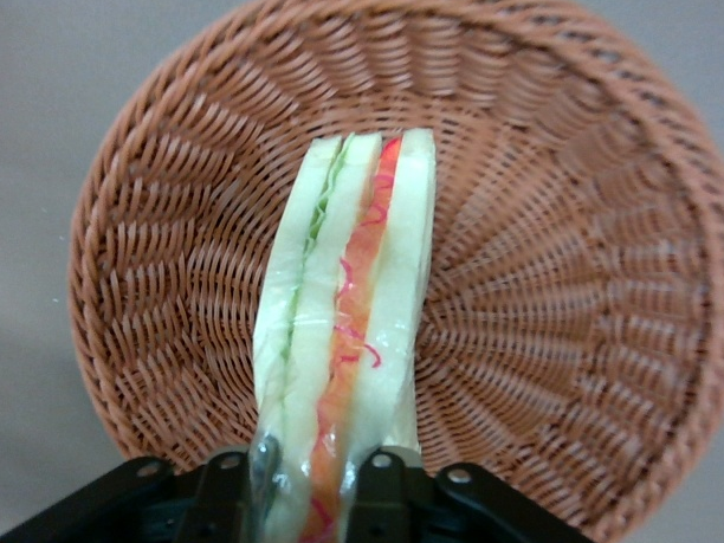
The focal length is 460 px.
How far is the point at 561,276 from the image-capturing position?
0.224m

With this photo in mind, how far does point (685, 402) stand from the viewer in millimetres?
197

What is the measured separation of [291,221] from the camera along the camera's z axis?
0.158 metres

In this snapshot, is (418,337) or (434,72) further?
(418,337)

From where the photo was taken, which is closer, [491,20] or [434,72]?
[491,20]

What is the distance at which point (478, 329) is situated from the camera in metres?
0.238

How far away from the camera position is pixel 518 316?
232mm

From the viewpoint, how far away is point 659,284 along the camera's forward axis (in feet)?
0.658

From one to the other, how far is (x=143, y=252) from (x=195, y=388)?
3.26 inches

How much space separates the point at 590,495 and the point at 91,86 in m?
0.326

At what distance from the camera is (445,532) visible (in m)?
0.105

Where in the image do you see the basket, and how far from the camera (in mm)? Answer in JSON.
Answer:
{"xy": [549, 225], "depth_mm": 219}

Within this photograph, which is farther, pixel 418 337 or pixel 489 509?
pixel 418 337

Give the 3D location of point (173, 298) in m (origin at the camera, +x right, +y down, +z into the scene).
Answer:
(-0.100, 0.014, 0.242)

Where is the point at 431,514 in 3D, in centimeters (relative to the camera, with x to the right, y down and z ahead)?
(1.6, 5.7, 10.6)

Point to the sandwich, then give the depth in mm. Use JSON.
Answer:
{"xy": [347, 330], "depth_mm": 137}

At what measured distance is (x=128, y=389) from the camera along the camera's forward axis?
22.6 cm

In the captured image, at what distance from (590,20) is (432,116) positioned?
0.073 metres

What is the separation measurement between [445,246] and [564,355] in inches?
3.36
